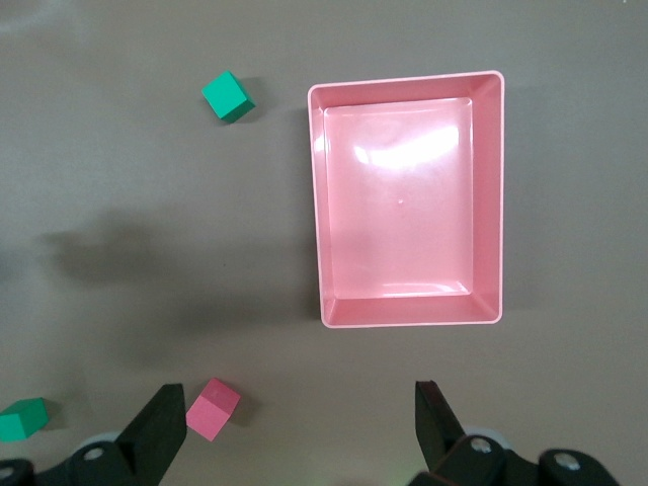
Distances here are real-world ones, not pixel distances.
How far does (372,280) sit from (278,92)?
0.324 m

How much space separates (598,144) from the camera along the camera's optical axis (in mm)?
563

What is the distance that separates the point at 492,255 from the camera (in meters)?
0.535

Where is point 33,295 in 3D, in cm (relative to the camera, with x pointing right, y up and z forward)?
(-51.3, -8.9, 68.1)

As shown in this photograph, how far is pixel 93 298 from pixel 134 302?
0.074m

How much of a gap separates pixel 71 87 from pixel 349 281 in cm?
53.9

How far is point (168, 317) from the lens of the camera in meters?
0.667

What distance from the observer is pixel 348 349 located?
0.649 m

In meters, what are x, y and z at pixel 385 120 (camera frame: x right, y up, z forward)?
(0.088, 0.184, 0.582)

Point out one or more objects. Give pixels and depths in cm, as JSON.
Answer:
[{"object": "red cube", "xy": [214, 409], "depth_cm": 62.3}, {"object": "pink bin", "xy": [320, 201], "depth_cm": 55.0}]

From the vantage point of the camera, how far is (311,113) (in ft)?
1.635

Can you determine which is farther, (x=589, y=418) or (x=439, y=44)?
(x=589, y=418)

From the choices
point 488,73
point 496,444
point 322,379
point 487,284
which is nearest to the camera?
point 496,444

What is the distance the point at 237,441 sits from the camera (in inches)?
27.41

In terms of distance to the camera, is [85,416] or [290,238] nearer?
[290,238]

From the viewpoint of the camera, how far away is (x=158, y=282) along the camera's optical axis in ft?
2.158

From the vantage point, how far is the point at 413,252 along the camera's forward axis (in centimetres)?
61.3

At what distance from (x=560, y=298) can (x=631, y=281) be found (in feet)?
0.345
